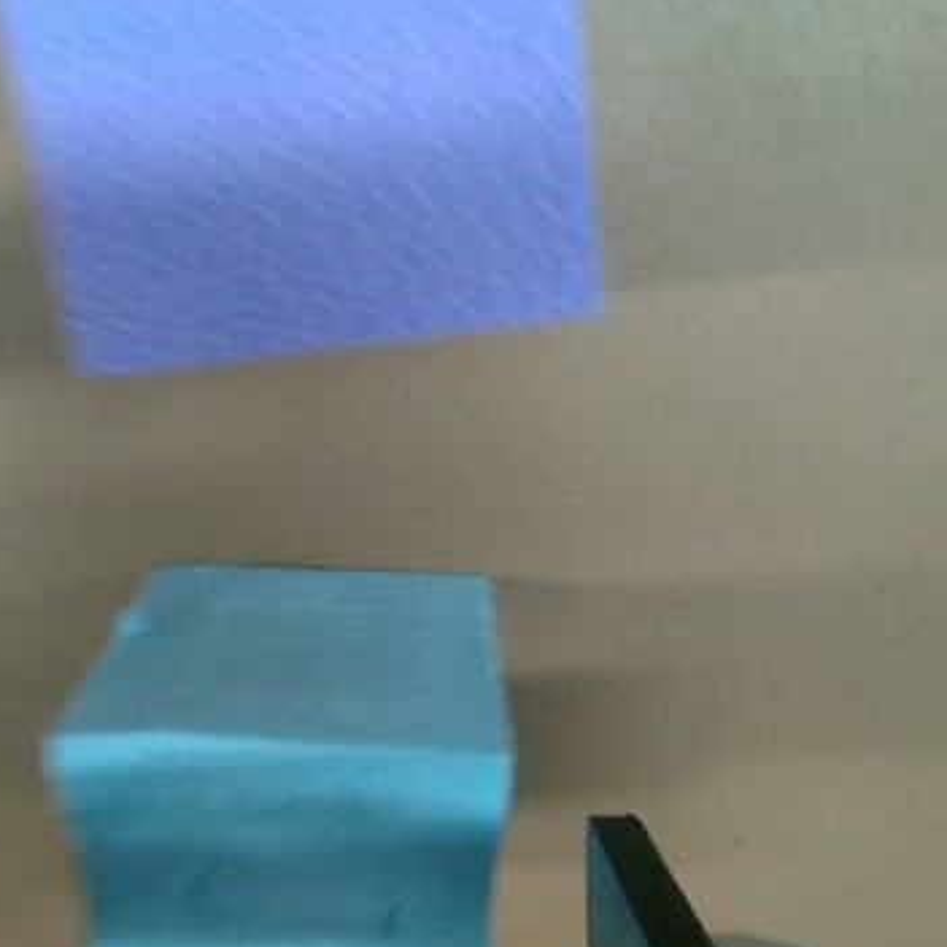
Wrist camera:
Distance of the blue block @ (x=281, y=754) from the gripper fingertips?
43 mm.
